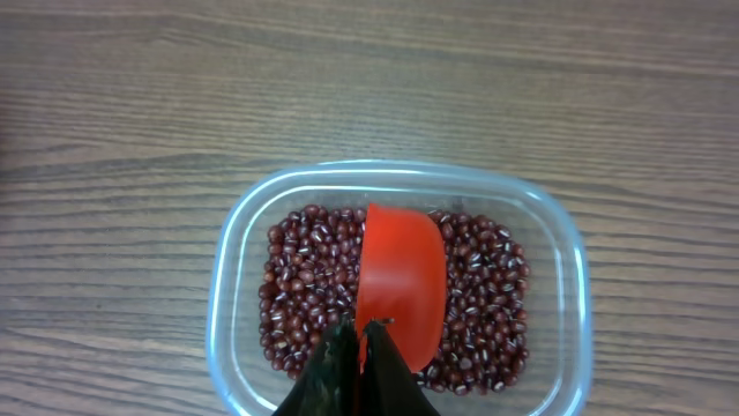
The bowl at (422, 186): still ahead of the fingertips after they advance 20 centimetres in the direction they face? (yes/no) no
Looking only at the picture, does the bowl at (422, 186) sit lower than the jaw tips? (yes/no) no
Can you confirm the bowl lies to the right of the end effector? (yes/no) yes
